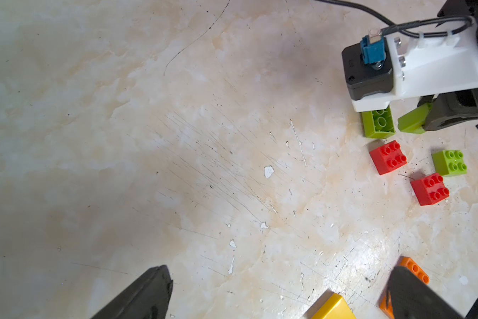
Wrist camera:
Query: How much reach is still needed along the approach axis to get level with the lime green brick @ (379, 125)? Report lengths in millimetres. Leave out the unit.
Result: 222
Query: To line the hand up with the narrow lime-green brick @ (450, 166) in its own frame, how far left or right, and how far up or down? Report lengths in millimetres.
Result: right 234 and down 77
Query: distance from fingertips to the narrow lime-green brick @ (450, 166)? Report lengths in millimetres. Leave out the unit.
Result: 322
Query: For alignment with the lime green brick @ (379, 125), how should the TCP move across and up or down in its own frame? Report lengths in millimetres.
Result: right 135 and down 27
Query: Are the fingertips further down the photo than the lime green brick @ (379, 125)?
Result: yes
